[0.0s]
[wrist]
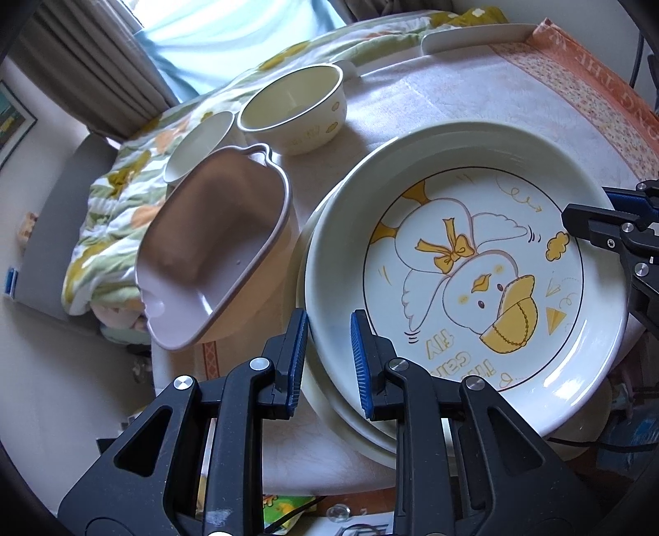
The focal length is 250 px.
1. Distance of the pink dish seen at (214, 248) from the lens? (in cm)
23 cm
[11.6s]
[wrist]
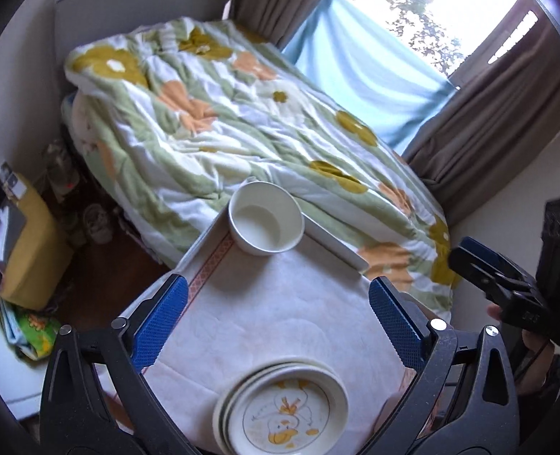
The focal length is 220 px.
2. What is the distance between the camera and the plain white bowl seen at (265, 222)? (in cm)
36 cm
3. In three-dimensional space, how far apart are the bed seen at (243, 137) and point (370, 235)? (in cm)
54 cm
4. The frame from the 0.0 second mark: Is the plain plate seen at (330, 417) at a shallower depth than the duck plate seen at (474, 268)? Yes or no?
yes
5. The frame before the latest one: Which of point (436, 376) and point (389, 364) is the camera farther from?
point (436, 376)
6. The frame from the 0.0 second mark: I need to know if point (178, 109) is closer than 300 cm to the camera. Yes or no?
yes
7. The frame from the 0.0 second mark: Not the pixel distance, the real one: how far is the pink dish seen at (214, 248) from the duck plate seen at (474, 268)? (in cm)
22 cm
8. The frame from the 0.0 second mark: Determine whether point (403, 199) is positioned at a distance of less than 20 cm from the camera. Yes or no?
yes
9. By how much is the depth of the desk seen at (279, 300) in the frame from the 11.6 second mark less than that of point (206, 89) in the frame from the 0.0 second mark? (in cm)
82 cm
